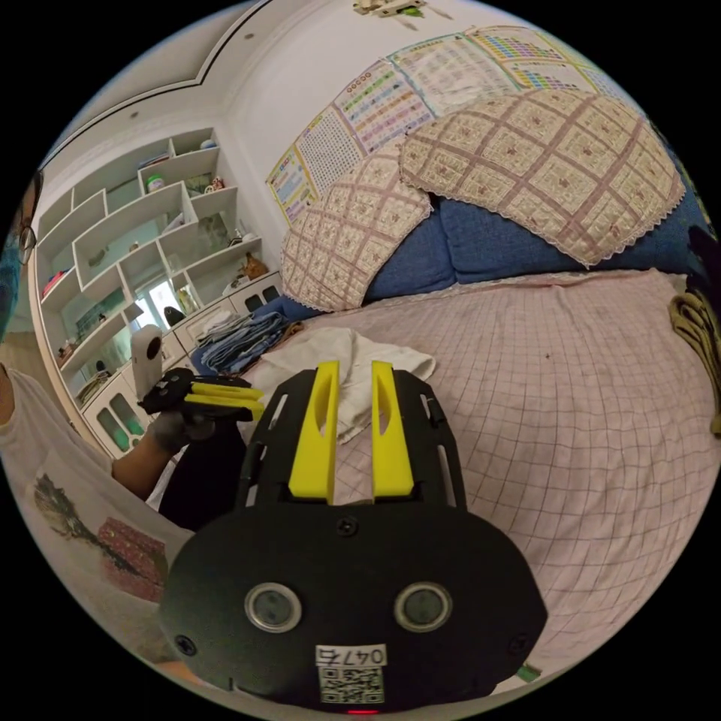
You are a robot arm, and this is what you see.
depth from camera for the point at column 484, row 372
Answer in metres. 0.262
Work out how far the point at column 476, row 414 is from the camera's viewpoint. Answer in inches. 8.4
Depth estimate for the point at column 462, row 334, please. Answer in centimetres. 36.7
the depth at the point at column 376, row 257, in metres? 0.735
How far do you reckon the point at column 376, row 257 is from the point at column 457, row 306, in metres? 0.404
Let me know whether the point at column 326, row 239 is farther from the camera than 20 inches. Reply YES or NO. YES
